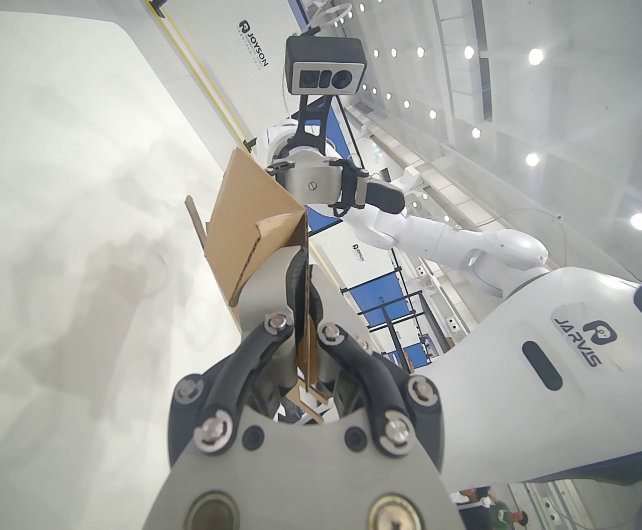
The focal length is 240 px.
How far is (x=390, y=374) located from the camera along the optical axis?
76 millimetres

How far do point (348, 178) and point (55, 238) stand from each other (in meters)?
0.268

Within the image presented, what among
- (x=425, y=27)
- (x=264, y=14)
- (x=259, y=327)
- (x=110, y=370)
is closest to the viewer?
(x=259, y=327)

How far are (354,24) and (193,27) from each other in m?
5.194

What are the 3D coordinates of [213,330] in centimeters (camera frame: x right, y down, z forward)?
(-13.3, 8.8, 34.2)

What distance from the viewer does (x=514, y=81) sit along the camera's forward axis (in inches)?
124.77

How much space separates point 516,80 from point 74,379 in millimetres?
5172

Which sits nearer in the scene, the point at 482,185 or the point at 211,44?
the point at 211,44

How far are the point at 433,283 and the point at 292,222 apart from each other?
17.893 ft

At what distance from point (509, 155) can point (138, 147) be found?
5.387 metres

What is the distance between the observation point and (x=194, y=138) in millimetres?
491

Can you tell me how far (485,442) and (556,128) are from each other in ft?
15.078

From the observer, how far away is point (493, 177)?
427.2 cm

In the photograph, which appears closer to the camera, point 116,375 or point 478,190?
point 116,375

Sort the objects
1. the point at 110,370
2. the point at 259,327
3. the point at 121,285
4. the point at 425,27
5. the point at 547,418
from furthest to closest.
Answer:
the point at 425,27
the point at 547,418
the point at 121,285
the point at 110,370
the point at 259,327

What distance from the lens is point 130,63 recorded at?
14.54 inches

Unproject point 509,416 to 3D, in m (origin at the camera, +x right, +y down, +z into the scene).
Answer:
(0.282, 0.204, 0.312)

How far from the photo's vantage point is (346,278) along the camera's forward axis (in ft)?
14.192

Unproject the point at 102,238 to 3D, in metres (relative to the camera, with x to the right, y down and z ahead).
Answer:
(-0.208, -0.032, 0.236)

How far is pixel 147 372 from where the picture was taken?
0.228 metres

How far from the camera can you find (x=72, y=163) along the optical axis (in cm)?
22.9

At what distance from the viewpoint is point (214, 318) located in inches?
13.85

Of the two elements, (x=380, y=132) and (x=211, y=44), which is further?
(x=380, y=132)
